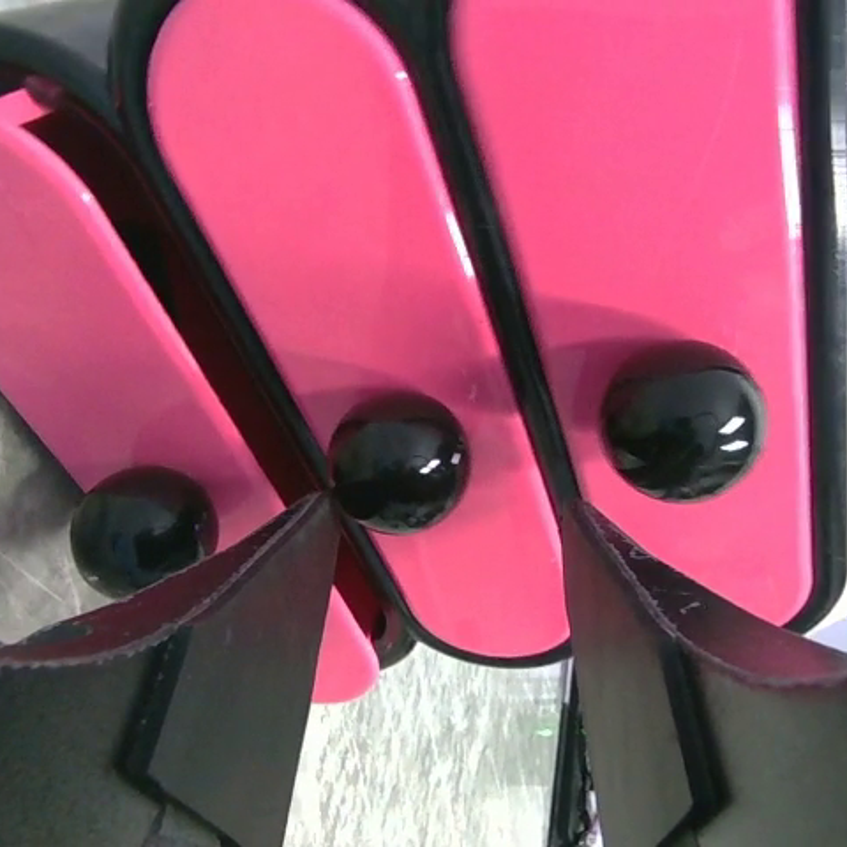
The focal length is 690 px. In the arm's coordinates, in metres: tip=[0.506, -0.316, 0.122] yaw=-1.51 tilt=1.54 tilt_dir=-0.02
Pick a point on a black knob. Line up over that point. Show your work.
Black knob: at (147, 524)
Spot straight below the gripper: (448, 509)
Offset right in the picture ≈ -0.024 m
Offset up in the picture ≈ -0.006 m
Picture right, in the arm's axes = (cos(yaw), sin(yaw)) = (cos(-1.51), sin(-1.51)) = (0.061, -0.998)
Picture up, in the arm's axes = (-sin(yaw), cos(yaw)) = (0.998, 0.061)
Move = offset right × picture right + offset up × picture up = -0.024 × (0.061, -0.998) + (-0.006) × (0.998, 0.061) = (-0.007, 0.024) m
Goal = tip + move = (0.506, -0.316) + (-0.007, 0.024) = (0.499, -0.292) m
Distance to move = √((-0.007)² + 0.024²) = 0.025 m
Already lined up (within 0.02 m)? 0.025 ≥ 0.02, so no
